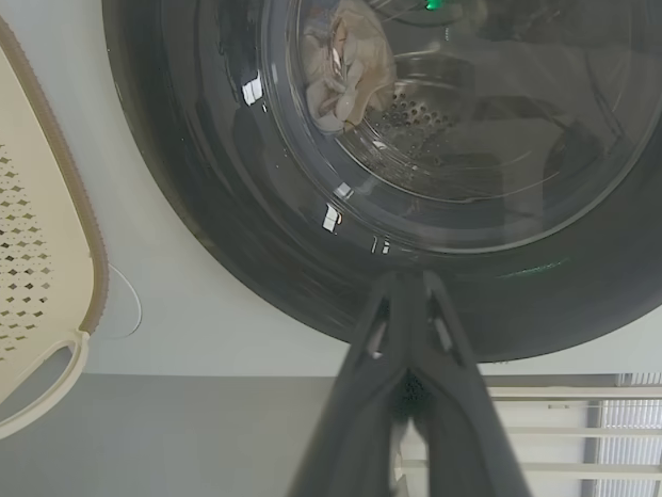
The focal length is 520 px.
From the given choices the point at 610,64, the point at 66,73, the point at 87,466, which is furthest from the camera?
the point at 87,466

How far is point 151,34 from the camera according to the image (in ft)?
1.307

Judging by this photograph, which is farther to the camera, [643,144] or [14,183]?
[14,183]

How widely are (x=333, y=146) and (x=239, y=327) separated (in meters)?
0.207

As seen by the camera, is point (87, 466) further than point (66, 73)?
Yes

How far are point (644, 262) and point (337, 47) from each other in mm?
306

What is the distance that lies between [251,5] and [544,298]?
0.332 m

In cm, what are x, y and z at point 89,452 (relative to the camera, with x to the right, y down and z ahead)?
(-31.1, 26.7, 74.5)

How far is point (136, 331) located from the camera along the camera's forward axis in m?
0.578

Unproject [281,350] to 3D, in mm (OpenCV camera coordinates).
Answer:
(-46, 102, 540)

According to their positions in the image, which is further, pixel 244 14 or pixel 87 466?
pixel 87 466

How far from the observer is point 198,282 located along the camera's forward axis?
528 millimetres

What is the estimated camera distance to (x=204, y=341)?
1.840ft

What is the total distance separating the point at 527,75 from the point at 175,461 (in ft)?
2.824

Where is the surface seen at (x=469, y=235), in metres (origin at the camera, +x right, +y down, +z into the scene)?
(0.123, -0.011, 0.448)

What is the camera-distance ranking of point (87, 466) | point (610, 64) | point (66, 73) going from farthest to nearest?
point (87, 466) → point (66, 73) → point (610, 64)

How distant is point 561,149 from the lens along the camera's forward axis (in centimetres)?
39.1

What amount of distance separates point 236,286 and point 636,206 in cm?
36.4

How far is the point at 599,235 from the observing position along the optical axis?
15.43 inches

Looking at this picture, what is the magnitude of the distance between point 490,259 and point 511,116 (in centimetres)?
12.3

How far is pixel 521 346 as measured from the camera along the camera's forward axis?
43.3cm

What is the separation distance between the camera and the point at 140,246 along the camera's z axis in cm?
52.7

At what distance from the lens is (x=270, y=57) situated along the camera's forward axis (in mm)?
432
